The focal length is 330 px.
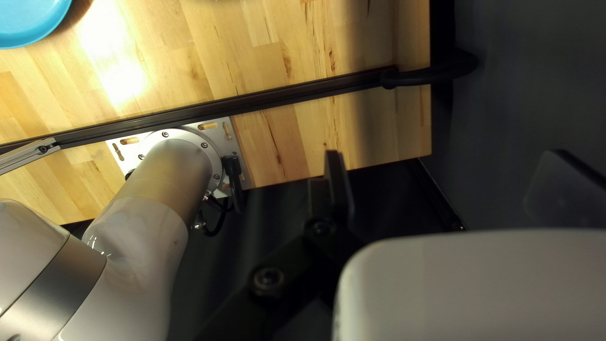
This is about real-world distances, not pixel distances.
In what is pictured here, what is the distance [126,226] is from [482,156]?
20.16 inches

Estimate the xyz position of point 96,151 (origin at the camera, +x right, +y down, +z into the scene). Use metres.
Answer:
(-0.303, -0.027, 0.499)

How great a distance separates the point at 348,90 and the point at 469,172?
0.28 meters

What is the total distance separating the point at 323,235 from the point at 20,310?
247mm

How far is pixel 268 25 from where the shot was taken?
41.7 centimetres

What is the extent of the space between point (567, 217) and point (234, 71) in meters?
0.40

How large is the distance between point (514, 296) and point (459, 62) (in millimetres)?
419

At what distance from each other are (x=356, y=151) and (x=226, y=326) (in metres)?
0.45

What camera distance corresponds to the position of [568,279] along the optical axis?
0.220 feet

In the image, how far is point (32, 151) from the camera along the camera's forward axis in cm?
45.2

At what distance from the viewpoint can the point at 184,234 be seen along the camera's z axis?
361 mm

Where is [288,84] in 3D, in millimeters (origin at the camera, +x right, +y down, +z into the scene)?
(-15, -116, 456)

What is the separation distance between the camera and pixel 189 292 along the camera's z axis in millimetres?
578

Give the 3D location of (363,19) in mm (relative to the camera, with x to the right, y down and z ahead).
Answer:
(79, -187, 416)

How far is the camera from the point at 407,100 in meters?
0.47

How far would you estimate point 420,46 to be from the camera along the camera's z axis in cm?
43.5

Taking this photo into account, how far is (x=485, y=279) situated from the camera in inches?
2.67

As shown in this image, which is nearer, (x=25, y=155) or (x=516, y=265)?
(x=516, y=265)

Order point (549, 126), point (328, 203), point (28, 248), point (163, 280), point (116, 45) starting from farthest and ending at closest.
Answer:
1. point (116, 45)
2. point (549, 126)
3. point (163, 280)
4. point (28, 248)
5. point (328, 203)

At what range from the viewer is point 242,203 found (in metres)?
0.54

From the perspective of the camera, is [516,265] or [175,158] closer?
[516,265]

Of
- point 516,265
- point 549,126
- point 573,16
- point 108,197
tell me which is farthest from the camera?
point 108,197

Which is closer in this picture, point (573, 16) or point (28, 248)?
point (28, 248)
